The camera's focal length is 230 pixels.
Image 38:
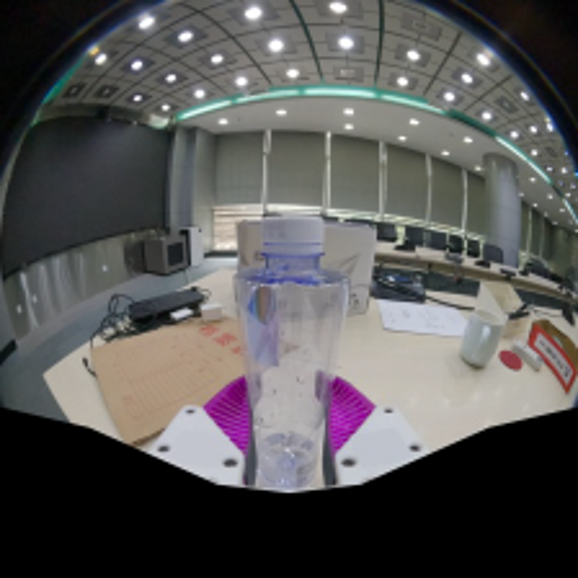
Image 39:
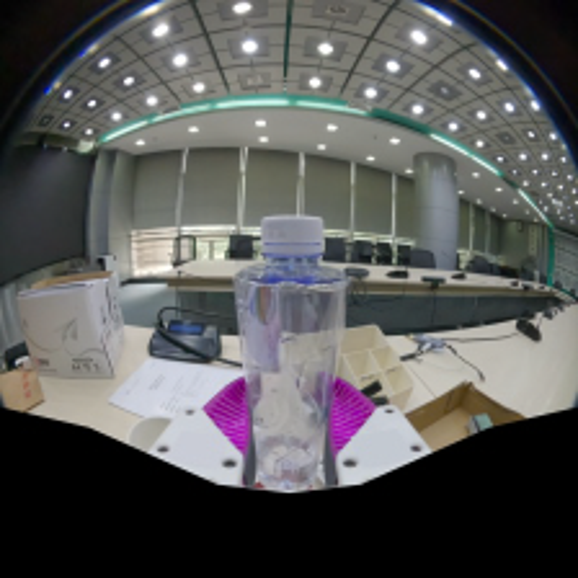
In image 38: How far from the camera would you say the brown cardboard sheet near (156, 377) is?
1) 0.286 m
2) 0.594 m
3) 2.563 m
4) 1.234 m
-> 1
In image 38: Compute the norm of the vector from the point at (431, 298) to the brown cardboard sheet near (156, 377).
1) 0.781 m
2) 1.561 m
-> 1
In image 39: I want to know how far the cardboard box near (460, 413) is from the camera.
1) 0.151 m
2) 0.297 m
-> 2
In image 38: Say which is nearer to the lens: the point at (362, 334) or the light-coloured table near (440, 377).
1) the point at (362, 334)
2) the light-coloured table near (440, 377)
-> 2
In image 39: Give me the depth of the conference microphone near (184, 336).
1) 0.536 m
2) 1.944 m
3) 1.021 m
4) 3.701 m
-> 1
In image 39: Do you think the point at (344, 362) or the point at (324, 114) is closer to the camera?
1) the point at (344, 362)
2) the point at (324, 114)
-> 1
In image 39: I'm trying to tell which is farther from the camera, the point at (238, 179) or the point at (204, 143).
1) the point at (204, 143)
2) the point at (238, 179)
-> 2
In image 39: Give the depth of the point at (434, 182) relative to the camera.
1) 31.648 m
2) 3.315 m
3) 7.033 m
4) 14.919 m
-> 2
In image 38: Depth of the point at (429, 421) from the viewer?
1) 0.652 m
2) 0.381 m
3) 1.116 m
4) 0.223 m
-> 4
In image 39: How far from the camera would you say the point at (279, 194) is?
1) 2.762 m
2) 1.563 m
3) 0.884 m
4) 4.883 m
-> 4
